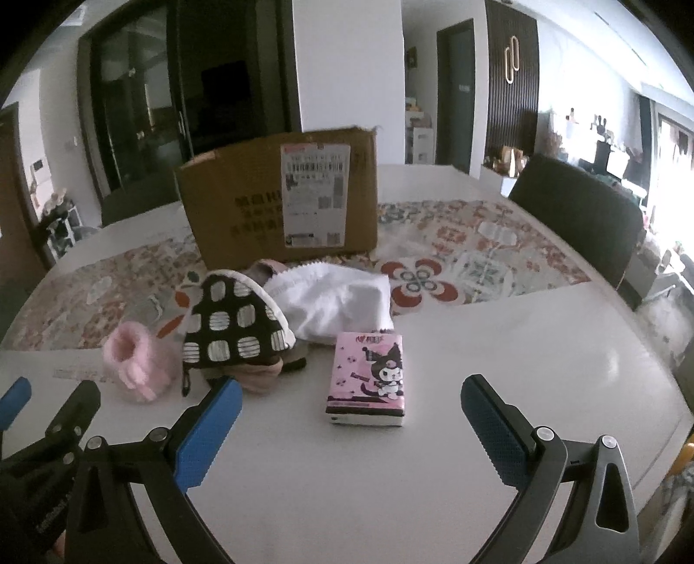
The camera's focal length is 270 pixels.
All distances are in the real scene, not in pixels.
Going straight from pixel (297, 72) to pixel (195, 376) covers 1519 millimetres.
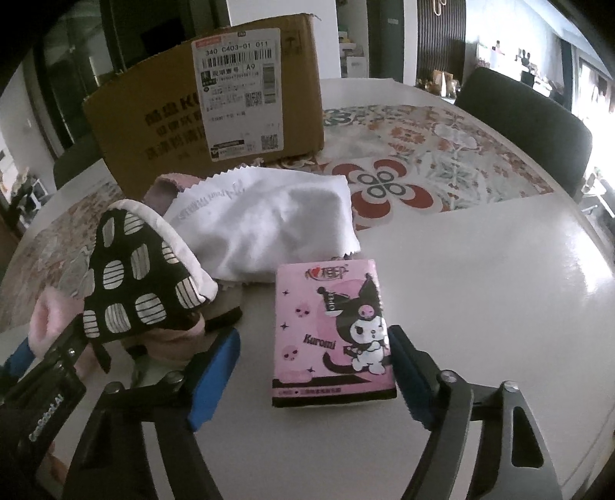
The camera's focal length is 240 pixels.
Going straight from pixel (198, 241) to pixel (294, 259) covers 53 millimetres.
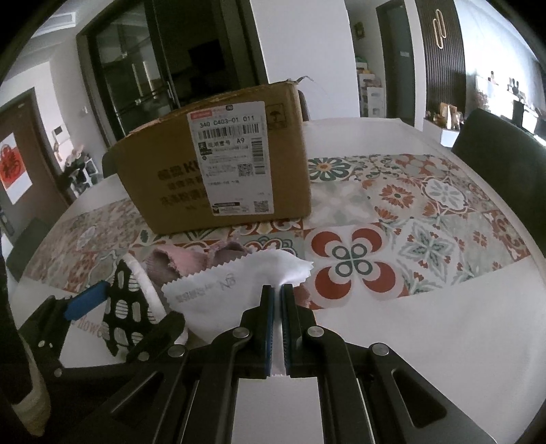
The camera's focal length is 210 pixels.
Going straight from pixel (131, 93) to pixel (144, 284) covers 1972 millimetres.
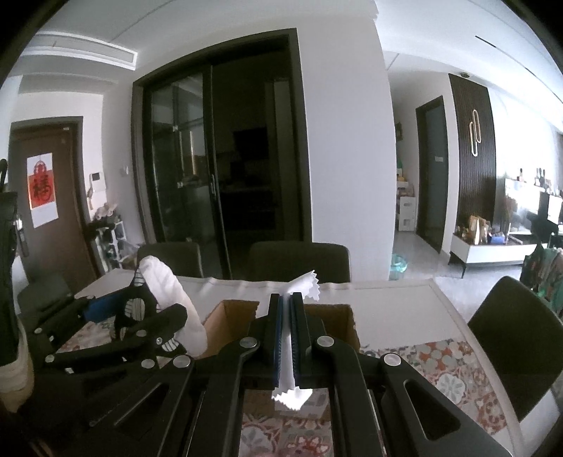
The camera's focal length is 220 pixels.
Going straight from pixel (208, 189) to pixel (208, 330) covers 1526 millimetres.
